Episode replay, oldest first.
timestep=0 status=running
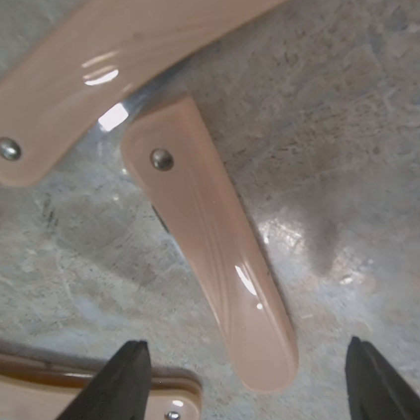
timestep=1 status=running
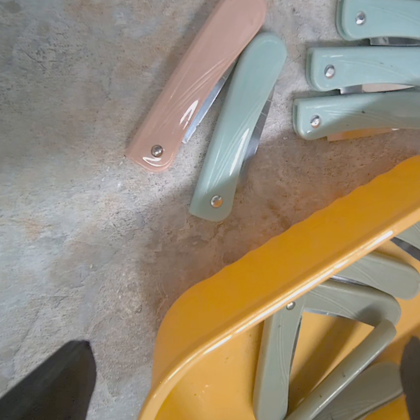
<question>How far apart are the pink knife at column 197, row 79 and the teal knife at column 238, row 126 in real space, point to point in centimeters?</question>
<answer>3.0 cm</answer>
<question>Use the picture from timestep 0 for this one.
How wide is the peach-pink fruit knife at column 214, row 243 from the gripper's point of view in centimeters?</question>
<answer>2.1 cm</answer>
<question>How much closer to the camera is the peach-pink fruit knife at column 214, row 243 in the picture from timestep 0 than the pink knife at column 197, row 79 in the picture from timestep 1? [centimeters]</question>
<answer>6.3 cm</answer>
